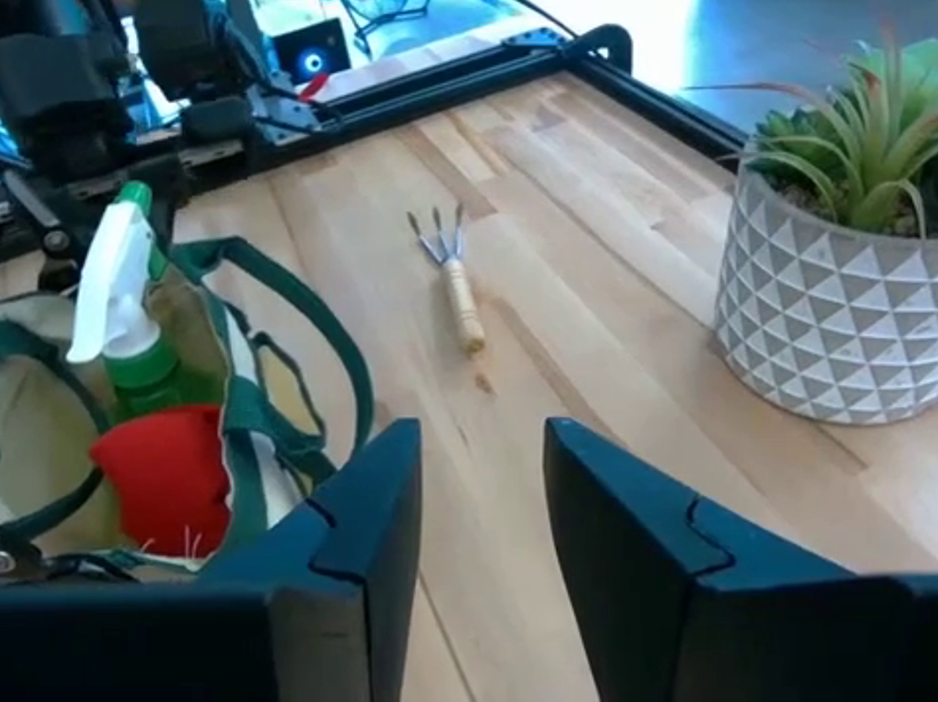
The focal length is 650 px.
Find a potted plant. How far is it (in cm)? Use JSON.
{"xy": [901, 200], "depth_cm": 26.5}
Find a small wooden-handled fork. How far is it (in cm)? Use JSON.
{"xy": [444, 248], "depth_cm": 50.9}
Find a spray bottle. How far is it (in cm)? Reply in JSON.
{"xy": [141, 343], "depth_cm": 26.3}
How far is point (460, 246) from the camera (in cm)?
51.0
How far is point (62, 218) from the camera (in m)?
0.32
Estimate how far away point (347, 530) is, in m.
0.07
